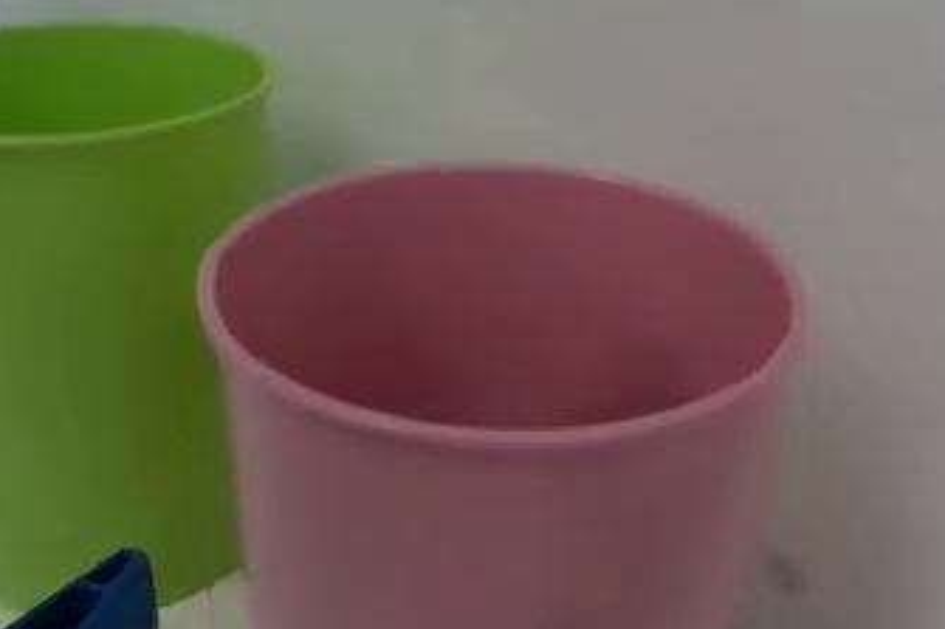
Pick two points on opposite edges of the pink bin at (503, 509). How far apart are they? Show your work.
Real size ~ 13.5 cm
Edges: (258, 622), (749, 551)
Apparent size = sqrt((749 - 258)**2 + (622 - 551)**2) = 496 px
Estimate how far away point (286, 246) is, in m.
0.339
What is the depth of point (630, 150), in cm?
43.0
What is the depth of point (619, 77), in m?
0.423
